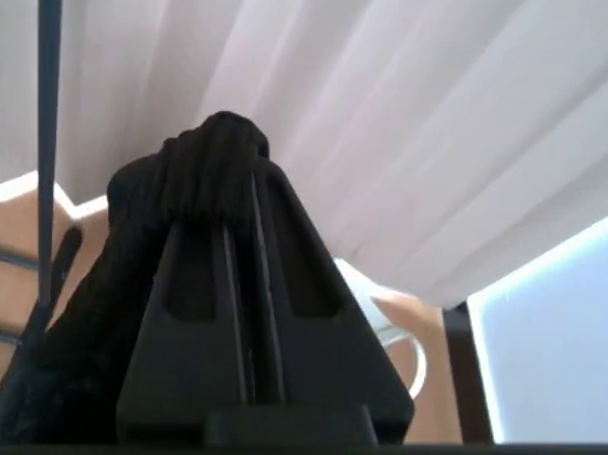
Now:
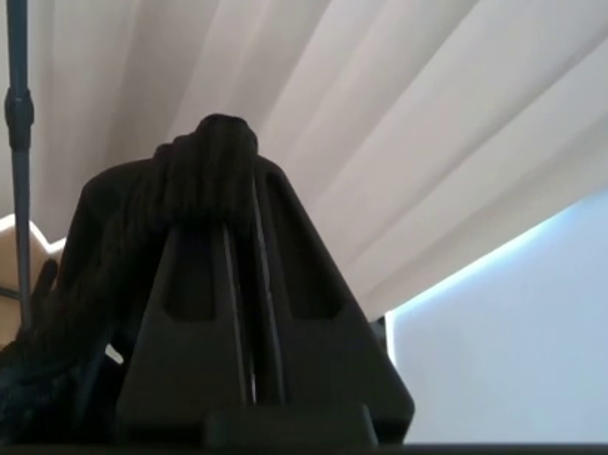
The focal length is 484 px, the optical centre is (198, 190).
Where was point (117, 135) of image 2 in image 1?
[161, 59]
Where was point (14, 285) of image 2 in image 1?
[32, 255]
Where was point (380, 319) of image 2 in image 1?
[461, 304]
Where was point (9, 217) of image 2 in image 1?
[30, 176]
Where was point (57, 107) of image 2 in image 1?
[91, 10]
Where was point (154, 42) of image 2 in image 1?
out of view
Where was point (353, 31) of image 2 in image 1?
out of view
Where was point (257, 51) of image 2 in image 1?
out of view
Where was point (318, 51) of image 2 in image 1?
out of view
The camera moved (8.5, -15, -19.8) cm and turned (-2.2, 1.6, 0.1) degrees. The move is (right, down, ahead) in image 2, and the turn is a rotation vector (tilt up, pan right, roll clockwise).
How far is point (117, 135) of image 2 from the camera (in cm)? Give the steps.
Match in image 1: (161, 59)
Lens distortion: small
Without the rotation = (161, 59) rotated by (2.2, -1.6, -0.1) degrees = (147, 39)
Disparity in y = 39 − 135 = -96 px
Pixels from centre = 39 − 190 = -151 px
Depth = (focal length × move down − pixels from centre × move ahead) / disparity = (484 × (-15) − (-151) × (-19.8)) / (-96) = (-7260 − 2989.8) / (-96) = -10249.8 / (-96) = 106.8 cm
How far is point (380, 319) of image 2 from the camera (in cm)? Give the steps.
Match in image 1: (461, 304)
Lens distortion: small
Without the rotation = (461, 304) rotated by (2.2, -1.6, -0.1) degrees = (442, 283)
Disparity in x = 442 − 380 = 62 px
Pixels from centre = 442 − 198 = 244 px
Depth = (focal length × move right − pixels from centre × move ahead) / disparity = (484 × 8.5 − 244 × (-19.8)) / 62 = (4114 − (-4831.2)) / 62 = 8945.2 / 62 = 144.3 cm
